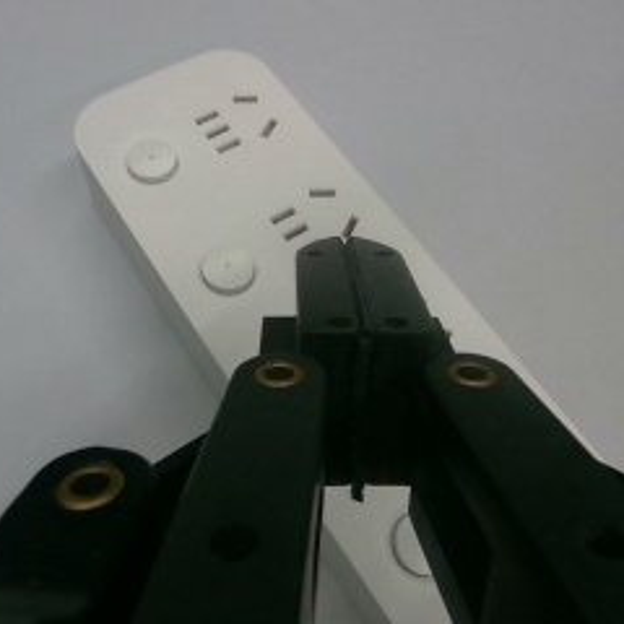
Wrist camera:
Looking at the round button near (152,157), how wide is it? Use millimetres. Close to 14 mm.
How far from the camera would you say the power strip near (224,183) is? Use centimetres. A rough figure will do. The camera is 17 cm from the power strip near (224,183).
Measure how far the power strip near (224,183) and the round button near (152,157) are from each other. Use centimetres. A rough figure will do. Around 2 cm, point to point.
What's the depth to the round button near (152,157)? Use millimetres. 167 mm, roughly.
